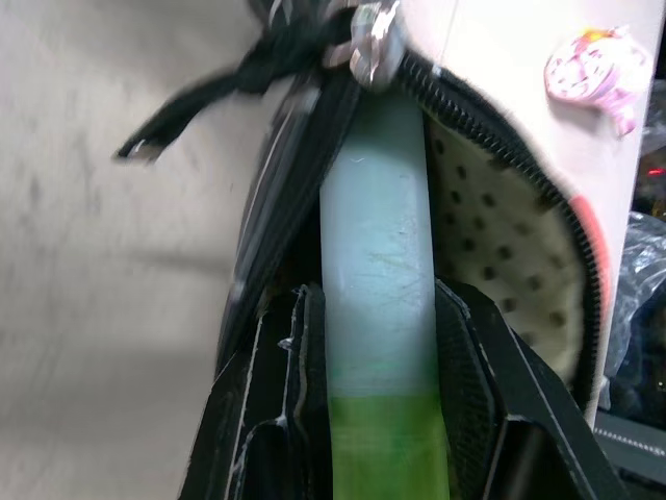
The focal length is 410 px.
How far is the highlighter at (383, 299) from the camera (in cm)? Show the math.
Physical size ≈ 2.3 cm
Opposite edges: (325, 303), (434, 296)
Apparent size = sqrt((434 - 325)^2 + (303 - 296)^2) = 109 px
Distance from the camera = focal length * physical size / apparent size = 410 * 2.3 / 109 = 8.7 cm
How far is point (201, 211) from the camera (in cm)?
17.5
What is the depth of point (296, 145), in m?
0.08
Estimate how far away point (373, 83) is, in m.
0.07
